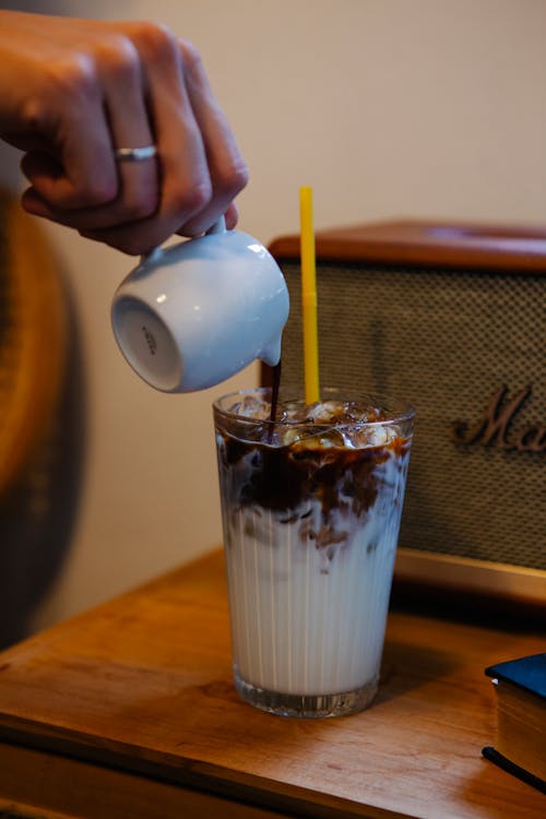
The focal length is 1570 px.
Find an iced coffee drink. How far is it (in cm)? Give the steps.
Pixel: (310, 545)
Edge pixels: (306, 715), (325, 392)
Size in pixels = sqrt((325 - 306)^2 + (715 - 392)^2) = 324 px
Physical size ≈ 13.8 cm
Depth = focal length * physical size / size in pixels = 1570 * 13.8 / 324 = 66.9 cm
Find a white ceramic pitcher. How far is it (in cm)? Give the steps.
Pixel: (201, 310)
Edge pixels: (122, 352), (280, 271)
Size in pixels = sqrt((280 - 122)^2 + (352 - 271)^2) = 178 px
Physical size ≈ 6.9 cm
Depth = focal length * physical size / size in pixels = 1570 * 6.9 / 178 = 60.9 cm
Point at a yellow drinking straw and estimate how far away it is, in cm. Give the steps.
Pixel: (308, 296)
Edge pixels: (306, 187), (312, 403)
Size in pixels = sqrt((312 - 306)^2 + (403 - 187)^2) = 216 px
Physical size ≈ 9.6 cm
Depth = focal length * physical size / size in pixels = 1570 * 9.6 / 216 = 69.8 cm
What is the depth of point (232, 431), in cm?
66.8
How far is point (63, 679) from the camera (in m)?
0.712
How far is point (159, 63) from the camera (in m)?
0.596
